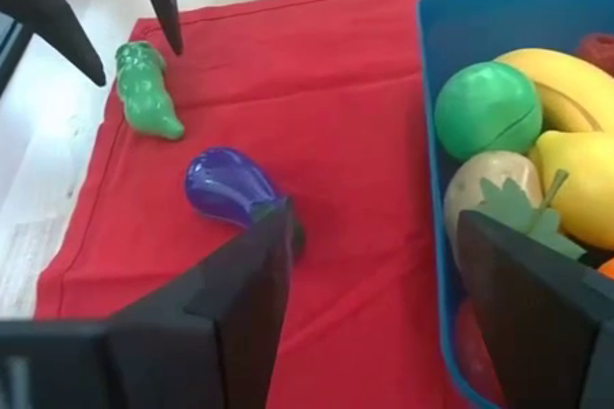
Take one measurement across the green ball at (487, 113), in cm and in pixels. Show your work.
Physical size ≈ 3.9 cm
Edges: (481, 64), (492, 149)
Size in pixels = sqrt((492 - 481)^2 + (149 - 64)^2) = 86 px
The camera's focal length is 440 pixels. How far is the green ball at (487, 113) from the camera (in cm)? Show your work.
Depth = focal length * physical size / size in pixels = 440 * 3.9 / 86 = 20.0 cm
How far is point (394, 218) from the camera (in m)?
0.221
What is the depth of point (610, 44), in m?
0.217
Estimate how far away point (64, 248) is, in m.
0.246
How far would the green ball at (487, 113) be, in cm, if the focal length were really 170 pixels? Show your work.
Depth = focal length * physical size / size in pixels = 170 * 3.9 / 86 = 7.7 cm
